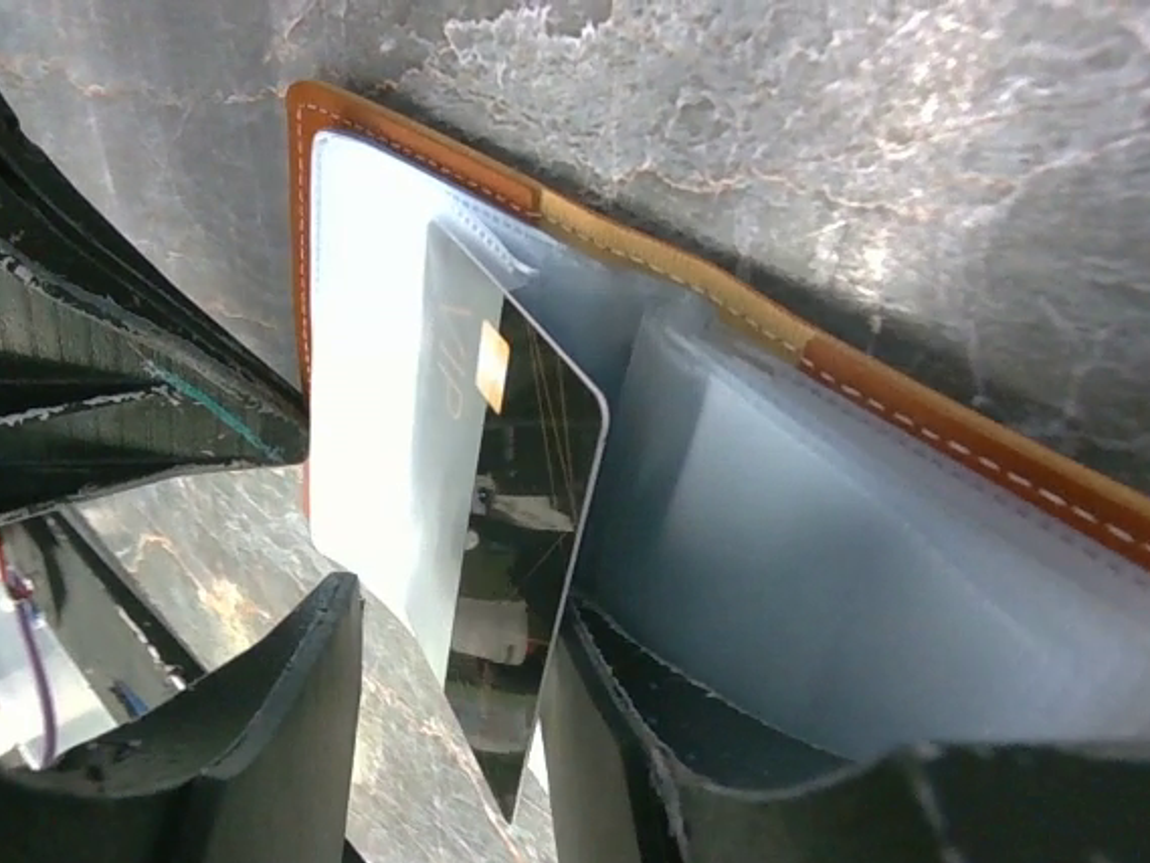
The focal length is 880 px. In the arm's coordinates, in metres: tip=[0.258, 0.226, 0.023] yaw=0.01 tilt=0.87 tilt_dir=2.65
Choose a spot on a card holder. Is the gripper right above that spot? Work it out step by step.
Card holder: at (1047, 577)
Where the gripper would land: (449, 588)
Offset right in the image ≈ 0.078 m
Offset up in the image ≈ 0.037 m
Image right, in the arm's axes = (cos(yaw), sin(yaw)) = (cos(0.01), sin(0.01)) = (1.000, 0.010)
Image up, in the arm's axes = (-sin(yaw), cos(yaw)) = (-0.010, 1.000)
Move = offset right · image right + offset up · image up = 0.078 · (1.000, 0.010) + 0.037 · (-0.010, 1.000) = (0.078, 0.038) m
New position = tip + move = (0.258, 0.226) + (0.078, 0.038) = (0.336, 0.264) m
Length of the move = √(0.078² + 0.038²) = 0.087 m
Lined up (within 0.02 m)? 0.087 ≥ 0.02, so no
